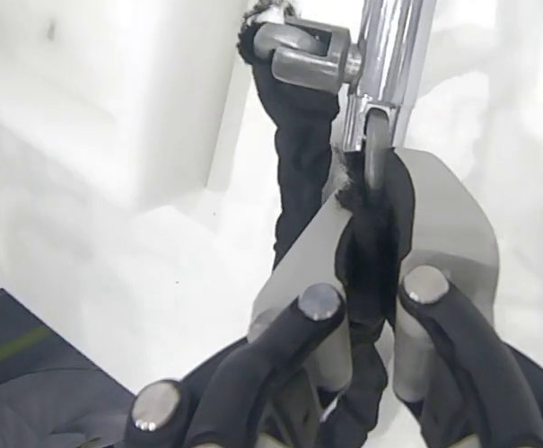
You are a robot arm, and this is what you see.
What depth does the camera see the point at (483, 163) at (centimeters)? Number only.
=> 16.5
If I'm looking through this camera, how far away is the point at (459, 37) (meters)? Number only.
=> 0.155
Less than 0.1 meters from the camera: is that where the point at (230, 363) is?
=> yep
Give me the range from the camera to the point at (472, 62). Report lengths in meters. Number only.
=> 0.155
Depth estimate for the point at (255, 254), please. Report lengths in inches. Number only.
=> 10.3
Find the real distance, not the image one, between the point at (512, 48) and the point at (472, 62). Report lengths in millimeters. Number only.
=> 16
